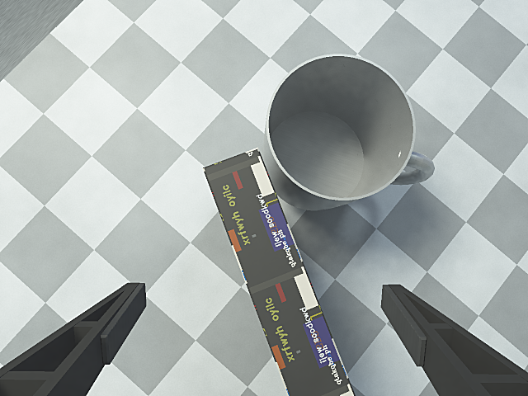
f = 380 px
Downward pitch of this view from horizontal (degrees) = 83
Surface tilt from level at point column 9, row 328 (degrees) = 0
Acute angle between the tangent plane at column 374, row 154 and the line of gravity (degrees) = 2
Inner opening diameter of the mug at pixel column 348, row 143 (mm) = 86
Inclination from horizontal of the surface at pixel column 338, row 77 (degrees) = 89
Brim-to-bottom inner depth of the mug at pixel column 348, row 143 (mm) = 91
